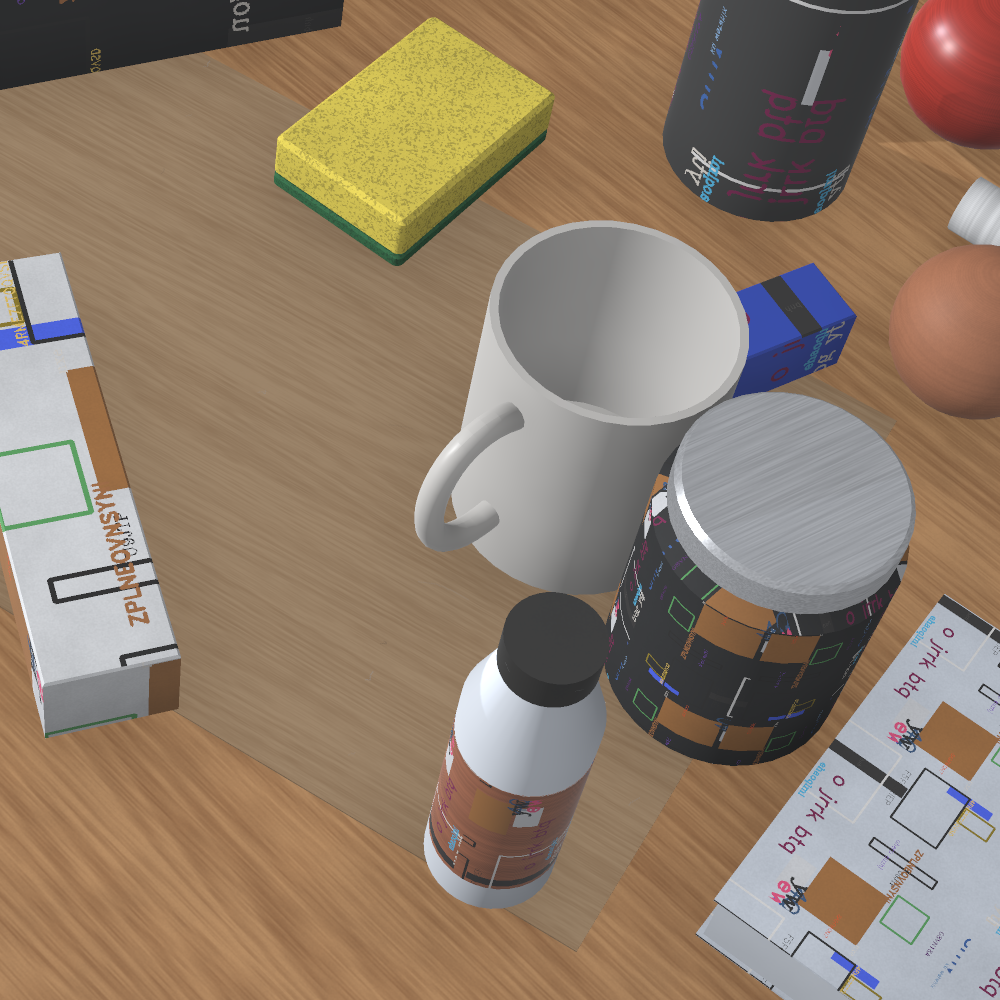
The real-world distance between the spot at x=58, y=105 and the sponge located at x=413, y=140 is approximately 14.5 centimeters.
As the crow flies, the spot at x=768, y=898 to the box located at x=73, y=521 is 25.7 centimeters.
The segment joining the spot at x=949, y=97 and the spot at x=586, y=554 has a length of 28.0 centimeters.
